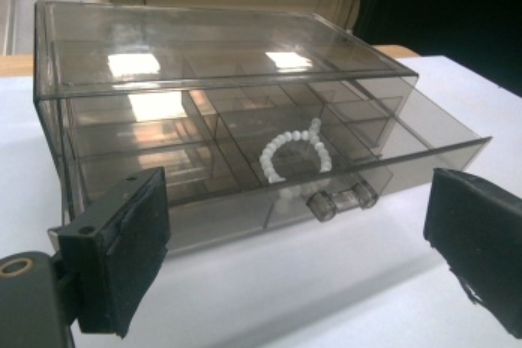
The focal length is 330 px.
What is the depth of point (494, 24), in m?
1.06
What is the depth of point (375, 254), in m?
0.24
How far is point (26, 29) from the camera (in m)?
2.08
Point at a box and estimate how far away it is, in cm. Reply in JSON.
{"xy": [284, 122], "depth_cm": 20.4}
